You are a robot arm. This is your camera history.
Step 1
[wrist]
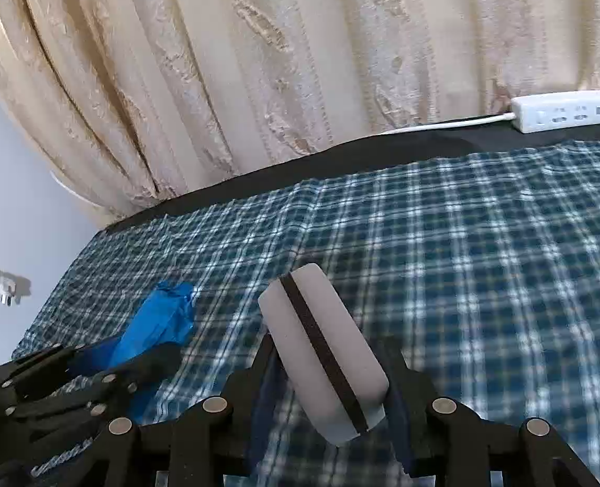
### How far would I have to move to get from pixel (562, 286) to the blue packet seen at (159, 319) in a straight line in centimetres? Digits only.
26.6

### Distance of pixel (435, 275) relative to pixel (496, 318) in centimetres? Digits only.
6.2

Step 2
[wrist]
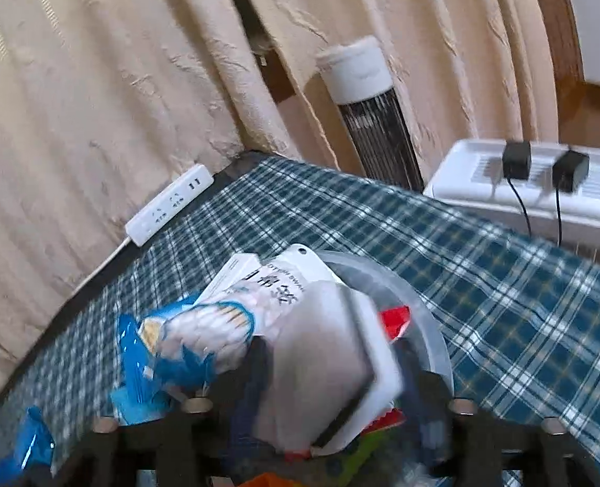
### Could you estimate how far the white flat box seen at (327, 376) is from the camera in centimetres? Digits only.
9.2

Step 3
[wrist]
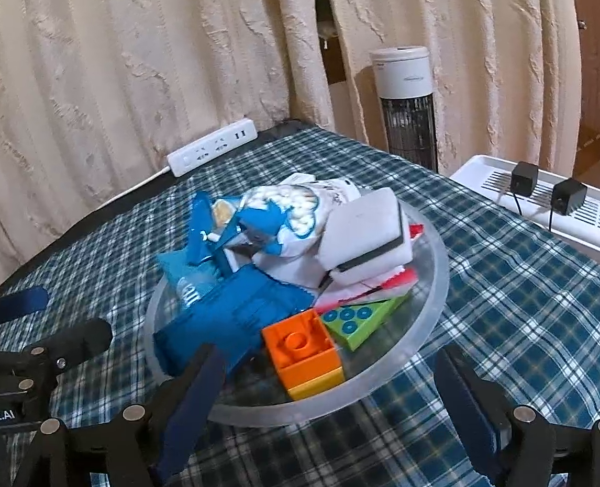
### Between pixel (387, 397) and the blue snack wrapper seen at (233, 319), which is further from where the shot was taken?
blue snack wrapper seen at (233, 319)

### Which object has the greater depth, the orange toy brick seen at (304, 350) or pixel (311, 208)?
pixel (311, 208)

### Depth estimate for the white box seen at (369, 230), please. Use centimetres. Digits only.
16.9

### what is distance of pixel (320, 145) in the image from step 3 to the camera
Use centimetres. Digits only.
49.1

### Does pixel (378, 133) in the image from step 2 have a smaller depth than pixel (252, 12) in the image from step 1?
nope

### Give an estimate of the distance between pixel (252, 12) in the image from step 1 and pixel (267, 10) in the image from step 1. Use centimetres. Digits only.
2.1

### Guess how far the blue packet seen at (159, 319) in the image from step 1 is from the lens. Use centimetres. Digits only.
17.4

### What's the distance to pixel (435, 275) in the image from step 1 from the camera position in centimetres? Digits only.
23.1

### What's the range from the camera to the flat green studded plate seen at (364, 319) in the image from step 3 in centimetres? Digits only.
19.4

